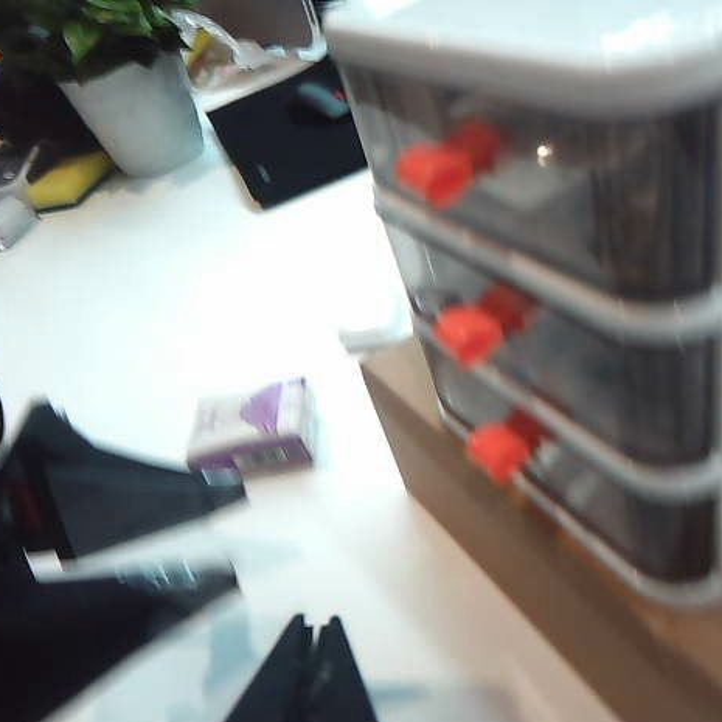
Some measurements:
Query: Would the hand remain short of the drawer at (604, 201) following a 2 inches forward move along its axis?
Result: yes
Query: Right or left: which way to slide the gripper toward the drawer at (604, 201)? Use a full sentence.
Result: The lateral correction needed for the drawer at (604, 201) is to the right.
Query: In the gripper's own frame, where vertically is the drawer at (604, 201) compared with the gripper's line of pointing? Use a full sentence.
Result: According to the wrist camera, the drawer at (604, 201) sits relative to the claw's center line at 1.4 inches up.
